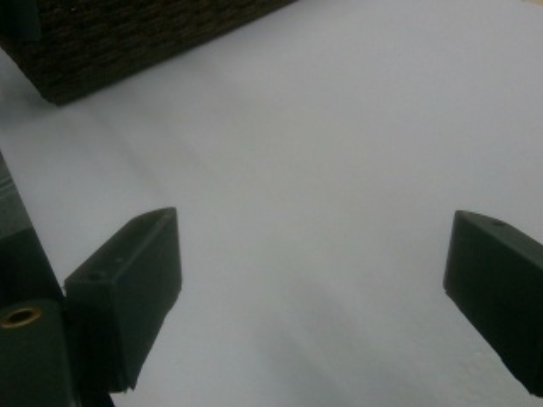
Q: Where along the depth axis is the spot at (274, 317), counting from the camera (meters)? Tell me briefly.
A: 0.19 m from the camera.
Q: In this image, is the spot at (78, 295) over 0.04 m away from the camera?
A: yep
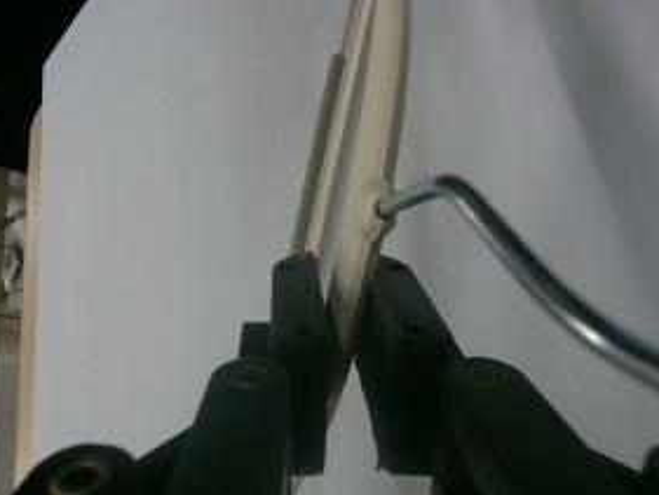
Q: Where along the depth axis is the spot at (83, 111), counting from the camera (meters)? Tell me briefly.
A: 0.42 m from the camera.
Q: In this image, is the spot at (343, 141) over 0.5 m away from the camera?
A: nope
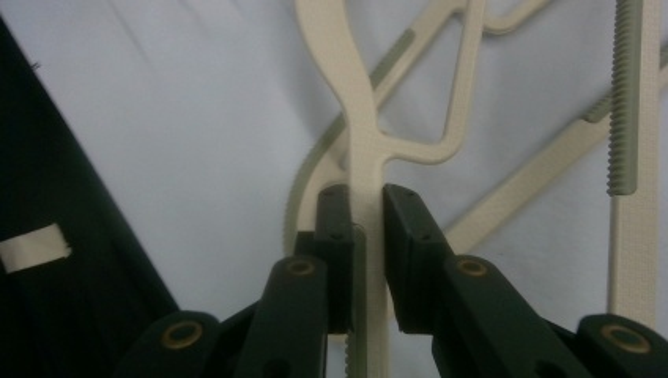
Q: Where along the depth axis is the spot at (323, 103), counting from the camera (meters)? Tell me briefly.
A: 0.15 m from the camera.
Q: In this image, is the spot at (642, 70) over 0.05 m away from the camera?
A: yep
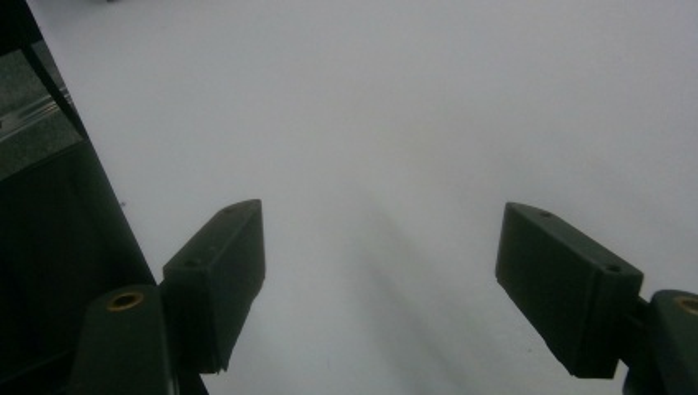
Q: Where along the depth axis is the spot at (223, 308), counting from the camera (meters)? Tell me briefly.
A: 0.07 m from the camera.
Q: In this image, is the spot at (469, 158) over 0.08 m away from the camera?
A: yep
